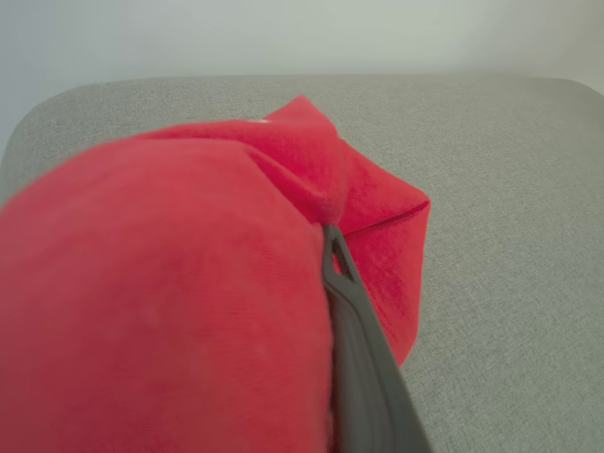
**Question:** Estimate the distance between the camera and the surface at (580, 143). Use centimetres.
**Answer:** 38.5

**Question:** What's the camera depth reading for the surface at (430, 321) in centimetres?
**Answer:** 20.5

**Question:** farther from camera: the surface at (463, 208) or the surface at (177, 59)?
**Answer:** surface at (177, 59)

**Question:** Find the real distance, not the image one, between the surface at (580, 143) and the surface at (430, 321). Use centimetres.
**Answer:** 36.7

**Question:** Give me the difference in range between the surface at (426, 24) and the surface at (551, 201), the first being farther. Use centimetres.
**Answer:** 13.7

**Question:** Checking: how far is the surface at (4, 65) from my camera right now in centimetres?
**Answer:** 34.7

